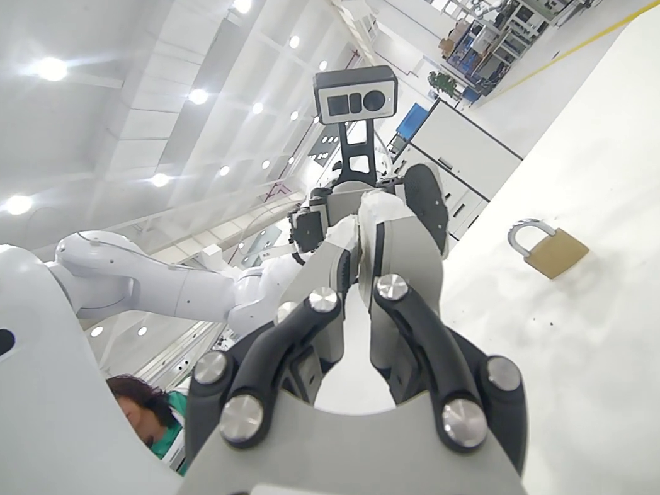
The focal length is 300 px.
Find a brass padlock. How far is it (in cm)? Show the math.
Position in the image: (549, 252)
Edges: (531, 267), (557, 228)
Apparent size = √((557 − 531)² + (267 − 228)²) = 47 px
True size ≈ 4.4 cm
Distance from the camera = focal length × true size / apparent size = 300 × 4.4 / 47 = 28.1 cm
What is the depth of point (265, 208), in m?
6.995
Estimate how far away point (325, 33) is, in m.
5.749
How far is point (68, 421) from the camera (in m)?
0.286
